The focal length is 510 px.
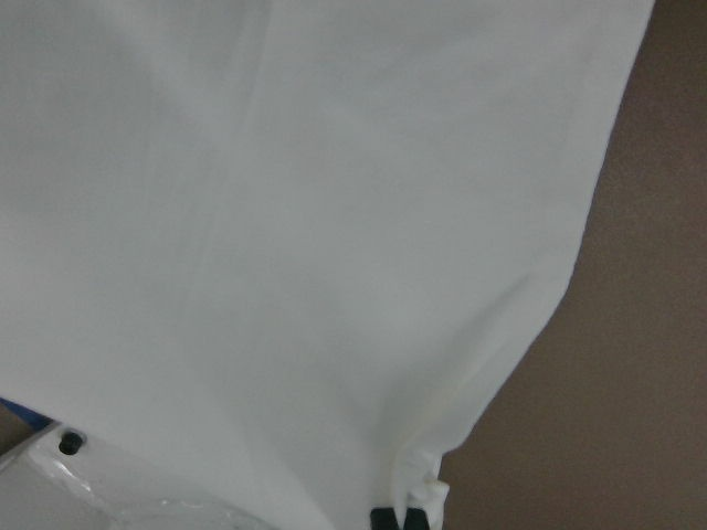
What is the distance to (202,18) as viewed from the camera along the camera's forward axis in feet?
0.64

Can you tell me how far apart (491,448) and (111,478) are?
216mm

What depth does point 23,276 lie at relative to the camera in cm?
22.9

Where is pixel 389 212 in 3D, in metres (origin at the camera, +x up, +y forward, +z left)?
(0.022, 0.218, -0.015)

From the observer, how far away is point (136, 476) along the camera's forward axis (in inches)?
11.38

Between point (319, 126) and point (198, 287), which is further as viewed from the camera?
point (198, 287)

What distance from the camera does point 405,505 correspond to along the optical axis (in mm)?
159

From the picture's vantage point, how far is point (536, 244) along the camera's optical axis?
223 mm

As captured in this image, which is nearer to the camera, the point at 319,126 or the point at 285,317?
the point at 319,126

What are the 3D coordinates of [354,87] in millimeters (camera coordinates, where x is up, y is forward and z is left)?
(69, 200, 0)

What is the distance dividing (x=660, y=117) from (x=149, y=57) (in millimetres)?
208

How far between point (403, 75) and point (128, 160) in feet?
0.39

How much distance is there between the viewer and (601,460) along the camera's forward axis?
0.29 m

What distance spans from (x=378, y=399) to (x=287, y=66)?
138 mm

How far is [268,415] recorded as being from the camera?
23.0 cm

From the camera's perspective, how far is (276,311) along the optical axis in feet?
0.75

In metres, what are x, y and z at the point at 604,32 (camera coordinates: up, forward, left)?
(0.089, 0.197, -0.097)

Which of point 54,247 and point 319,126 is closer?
point 319,126

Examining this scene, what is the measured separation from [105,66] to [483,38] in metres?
0.15

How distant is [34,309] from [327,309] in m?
0.13

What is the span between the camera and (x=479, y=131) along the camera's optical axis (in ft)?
0.68
